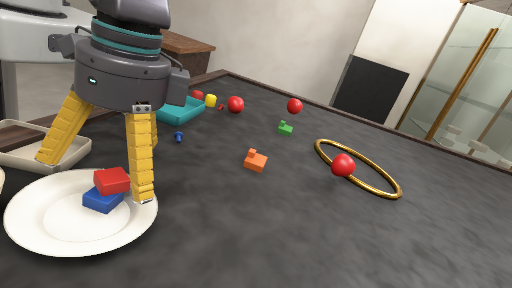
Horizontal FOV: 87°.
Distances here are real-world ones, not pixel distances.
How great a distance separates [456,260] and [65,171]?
2.063ft

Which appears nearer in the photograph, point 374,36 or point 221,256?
point 221,256

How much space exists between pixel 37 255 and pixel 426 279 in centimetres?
49.6

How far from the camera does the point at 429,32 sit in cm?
271.9

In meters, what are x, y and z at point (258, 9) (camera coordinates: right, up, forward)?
(0.031, 1.659, 3.348)

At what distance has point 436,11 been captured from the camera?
8.685ft

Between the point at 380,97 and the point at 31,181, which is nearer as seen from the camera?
the point at 31,181

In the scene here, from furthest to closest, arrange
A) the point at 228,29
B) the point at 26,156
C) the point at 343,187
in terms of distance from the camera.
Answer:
1. the point at 228,29
2. the point at 343,187
3. the point at 26,156

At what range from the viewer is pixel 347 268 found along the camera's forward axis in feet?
1.233

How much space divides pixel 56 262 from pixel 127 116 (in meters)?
0.159

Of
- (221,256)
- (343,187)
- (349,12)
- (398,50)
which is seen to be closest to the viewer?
(221,256)

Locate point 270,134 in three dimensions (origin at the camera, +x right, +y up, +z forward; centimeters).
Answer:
(4.0, 2.6, 75.1)

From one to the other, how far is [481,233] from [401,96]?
2727 mm

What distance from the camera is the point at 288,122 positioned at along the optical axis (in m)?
0.898

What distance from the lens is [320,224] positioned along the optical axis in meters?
0.448

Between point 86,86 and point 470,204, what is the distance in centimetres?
89.0

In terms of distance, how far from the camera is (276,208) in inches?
17.80

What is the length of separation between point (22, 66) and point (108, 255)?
3.234 m

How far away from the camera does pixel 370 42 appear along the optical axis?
2.865 metres

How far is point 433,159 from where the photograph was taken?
1.014 meters

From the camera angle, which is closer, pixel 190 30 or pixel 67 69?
pixel 67 69

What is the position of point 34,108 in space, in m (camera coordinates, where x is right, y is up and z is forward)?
(-1.622, 0.260, 1.987)

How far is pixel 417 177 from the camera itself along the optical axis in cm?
78.7
